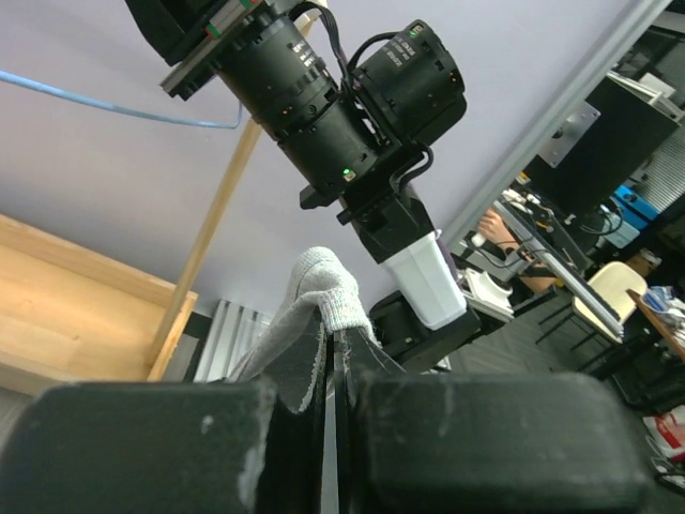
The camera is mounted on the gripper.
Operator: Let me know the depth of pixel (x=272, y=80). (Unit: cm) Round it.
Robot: The camera is 24 centimetres from pixel (x=272, y=80).
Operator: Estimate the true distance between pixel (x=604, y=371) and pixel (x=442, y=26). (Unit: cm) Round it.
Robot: Roughly 311 centimetres in a straight line.
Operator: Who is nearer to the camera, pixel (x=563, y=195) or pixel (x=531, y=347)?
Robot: The closer one is pixel (x=563, y=195).
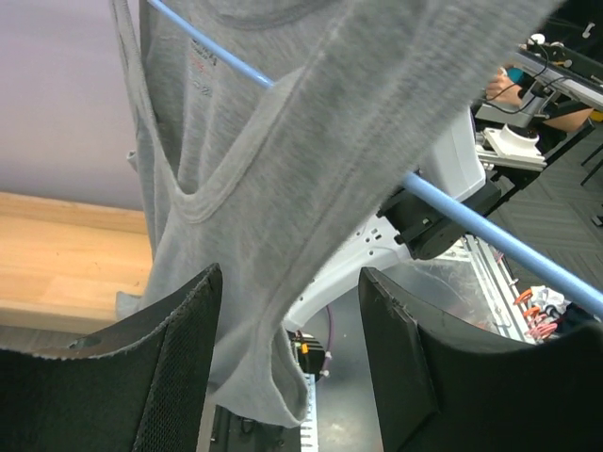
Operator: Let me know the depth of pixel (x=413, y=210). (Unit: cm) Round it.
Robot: The camera is 45 centimetres from pixel (x=413, y=210).
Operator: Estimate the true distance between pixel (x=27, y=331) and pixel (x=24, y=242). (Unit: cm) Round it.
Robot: Roughly 19 centimetres in a straight line.
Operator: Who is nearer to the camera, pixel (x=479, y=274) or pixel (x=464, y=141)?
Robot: The closer one is pixel (x=464, y=141).
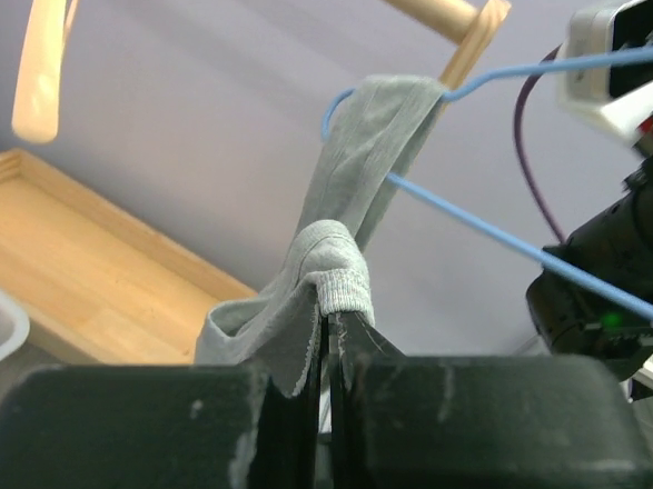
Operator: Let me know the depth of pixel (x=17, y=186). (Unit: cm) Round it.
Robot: The camera is 74 centimetres from pixel (x=17, y=186).
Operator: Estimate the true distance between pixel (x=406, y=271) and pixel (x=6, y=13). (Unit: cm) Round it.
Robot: Roughly 72 centimetres in a straight line.
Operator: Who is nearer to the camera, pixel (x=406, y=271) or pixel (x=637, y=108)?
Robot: The closer one is pixel (x=637, y=108).
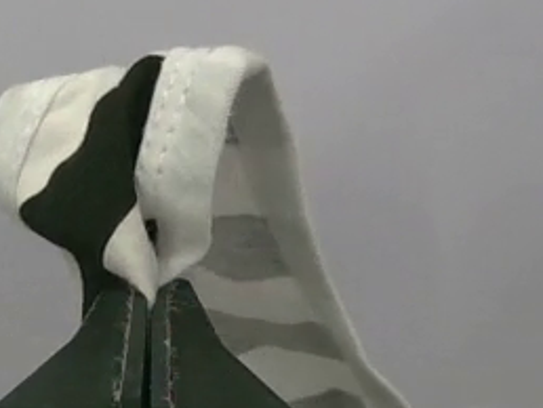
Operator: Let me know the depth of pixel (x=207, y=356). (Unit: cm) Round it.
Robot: The camera is 10 centimetres from pixel (x=207, y=356).
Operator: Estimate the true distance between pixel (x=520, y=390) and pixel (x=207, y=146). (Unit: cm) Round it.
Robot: Roughly 36 centimetres in a straight line.
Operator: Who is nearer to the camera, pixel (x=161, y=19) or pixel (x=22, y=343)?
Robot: The closer one is pixel (x=161, y=19).
